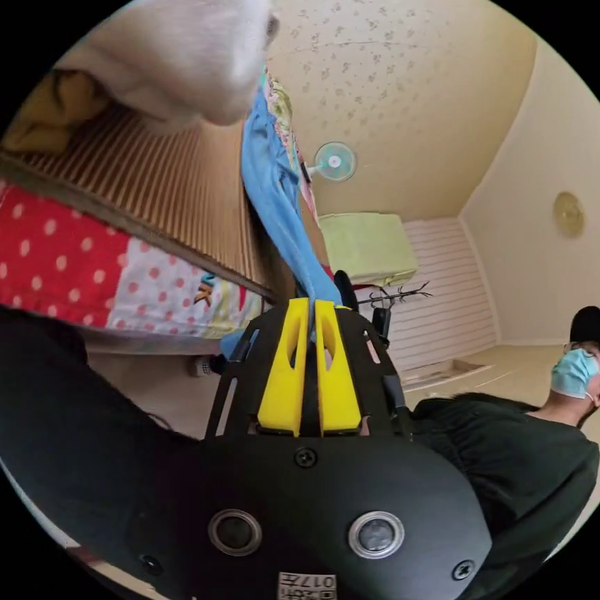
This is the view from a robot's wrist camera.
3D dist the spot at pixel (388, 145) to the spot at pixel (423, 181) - 0.89 m
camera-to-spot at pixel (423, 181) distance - 2.12 m
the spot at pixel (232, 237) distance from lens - 0.31 m
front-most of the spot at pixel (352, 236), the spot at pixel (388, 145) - The spot at pixel (388, 145)
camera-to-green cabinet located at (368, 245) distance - 2.72 m
